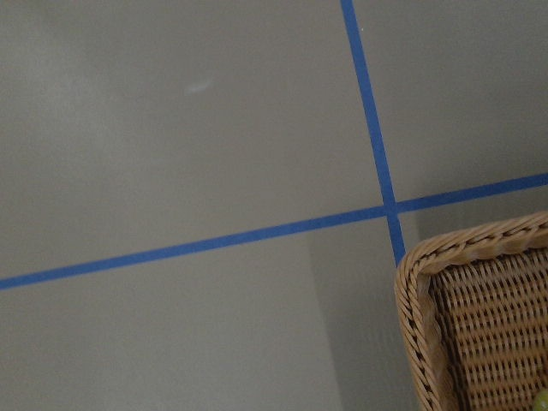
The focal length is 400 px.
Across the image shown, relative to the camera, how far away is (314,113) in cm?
34.9

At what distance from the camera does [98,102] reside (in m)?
0.365

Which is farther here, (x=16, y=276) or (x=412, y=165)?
(x=16, y=276)

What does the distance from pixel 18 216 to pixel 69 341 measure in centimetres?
12.7

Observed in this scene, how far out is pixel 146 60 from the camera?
0.361 metres

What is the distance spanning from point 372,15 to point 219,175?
0.193 meters

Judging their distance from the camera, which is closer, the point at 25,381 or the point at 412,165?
the point at 412,165

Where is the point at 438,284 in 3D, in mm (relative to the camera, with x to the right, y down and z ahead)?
(135, 64, 326)

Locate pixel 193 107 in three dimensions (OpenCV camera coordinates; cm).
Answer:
(-7.3, -9.0, 35.8)

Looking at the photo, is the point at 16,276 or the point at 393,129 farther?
the point at 16,276

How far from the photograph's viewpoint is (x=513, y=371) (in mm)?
318

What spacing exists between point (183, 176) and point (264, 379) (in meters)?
0.196

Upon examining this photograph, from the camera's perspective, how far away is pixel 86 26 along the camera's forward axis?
0.365 metres

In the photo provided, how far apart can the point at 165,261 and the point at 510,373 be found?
306mm

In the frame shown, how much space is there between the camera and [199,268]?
35.9 cm

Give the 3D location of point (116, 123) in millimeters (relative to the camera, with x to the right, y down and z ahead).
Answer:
(-145, -76, 364)

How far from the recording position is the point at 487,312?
1.049 ft

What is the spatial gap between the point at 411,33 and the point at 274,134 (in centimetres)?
14.5

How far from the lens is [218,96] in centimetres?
35.5

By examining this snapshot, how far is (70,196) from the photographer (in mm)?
368

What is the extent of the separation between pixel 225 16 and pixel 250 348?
0.976 feet
